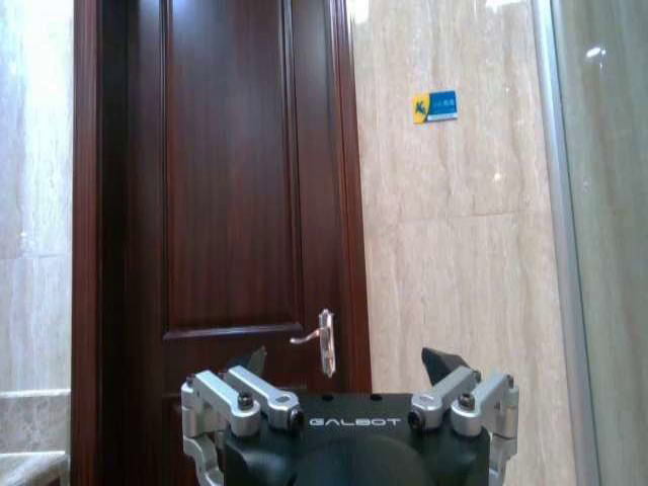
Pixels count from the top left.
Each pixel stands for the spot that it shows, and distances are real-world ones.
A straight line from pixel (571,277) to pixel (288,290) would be 77.0cm long.
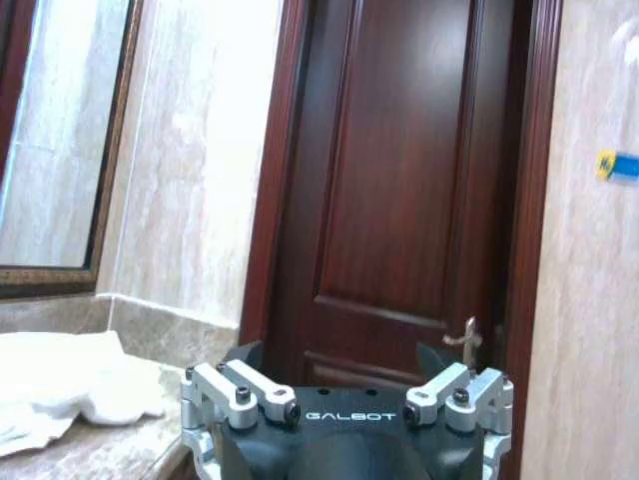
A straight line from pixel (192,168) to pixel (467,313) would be 92.4cm long.
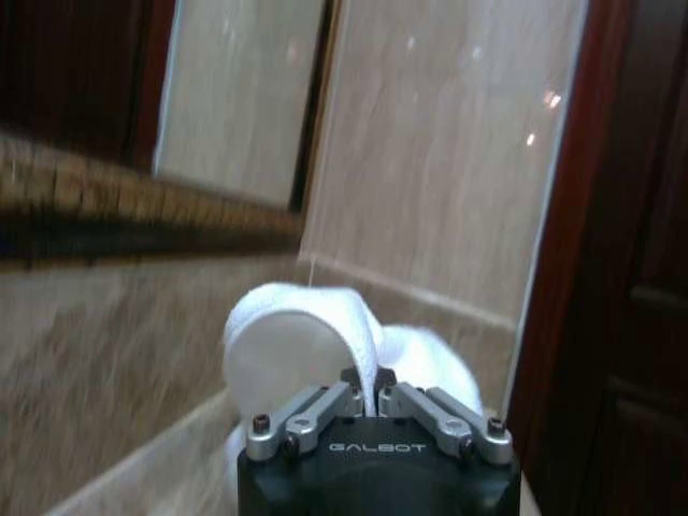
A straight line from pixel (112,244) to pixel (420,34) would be 58.8cm long.
